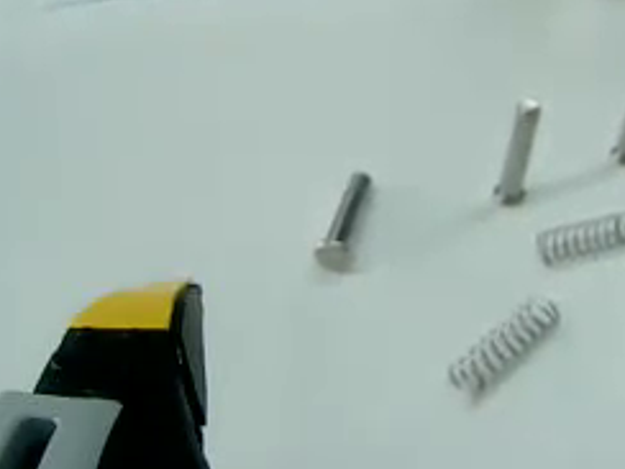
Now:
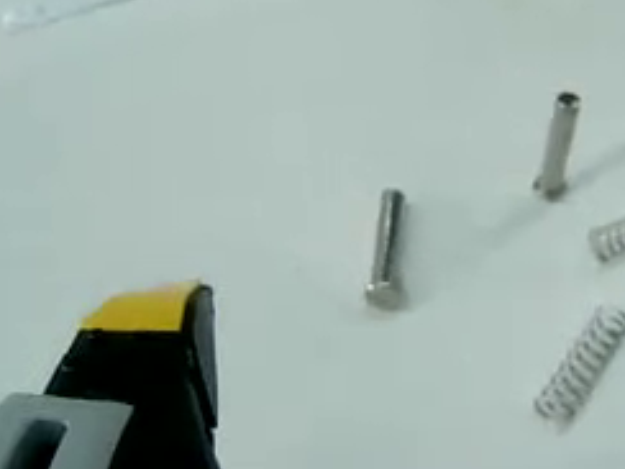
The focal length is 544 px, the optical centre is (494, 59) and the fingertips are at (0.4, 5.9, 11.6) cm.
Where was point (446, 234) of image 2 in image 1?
[404, 217]
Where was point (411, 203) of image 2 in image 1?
[376, 187]
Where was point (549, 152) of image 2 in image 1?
[509, 161]
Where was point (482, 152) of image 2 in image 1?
[453, 157]
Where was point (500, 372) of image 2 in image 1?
[424, 344]
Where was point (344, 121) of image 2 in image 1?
[333, 116]
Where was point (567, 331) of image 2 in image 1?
[494, 314]
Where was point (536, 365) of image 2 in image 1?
[457, 339]
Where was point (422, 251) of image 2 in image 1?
[378, 228]
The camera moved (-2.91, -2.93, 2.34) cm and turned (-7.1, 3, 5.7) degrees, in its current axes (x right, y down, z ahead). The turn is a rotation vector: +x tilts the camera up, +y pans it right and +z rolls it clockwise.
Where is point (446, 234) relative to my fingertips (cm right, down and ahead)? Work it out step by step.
In image 1: (404, 217)
Lens distortion: small
With the camera's turn undone = (404, 217) rotated by (7.1, -3, -5.7) degrees = (390, 157)
Disparity in y = 157 − 234 = -77 px
Pixels from centre = 157 − 59 = 98 px
Depth = (focal length × move down − pixels from centre × move ahead) ÷ disparity = (544 × (-2.93) − 98 × 2.34) ÷ (-77) = (-1593.92 − 229.32) ÷ (-77) = -1823.24 ÷ (-77) = 23.7 cm
Right of the camera ≈ -2.1 cm
Down from the camera ≈ 7.9 cm
From the fingertips = (right, down, depth) − fingertips = (-2.1, 7.9, 23.7) − (0.4, 5.9, 11.6) = (-2.5, 2.0, 12.1) cm
Between the fingers? no
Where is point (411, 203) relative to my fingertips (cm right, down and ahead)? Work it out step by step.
In image 1: (376, 187)
Lens distortion: small
With the camera's turn undone = (376, 187) rotated by (7.1, -3, -5.7) degrees = (359, 131)
Disparity in y = 131 − 203 = -72 px
Pixels from centre = 131 − 59 = 72 px
Depth = (focal length × move down − pixels from centre × move ahead) ÷ disparity = (544 × (-2.93) − 72 × 2.34) ÷ (-72) = (-1593.92 − 168.48) ÷ (-72) = -1762.4 ÷ (-72) = 24.5 cm
Right of the camera ≈ -3.8 cm
Down from the camera ≈ 6.7 cm
From the fingertips = (right, down, depth) − fingertips = (-3.8, 6.7, 24.5) − (0.4, 5.9, 11.6) = (-4.2, 0.8, 12.9) cm
Between the fingers? no
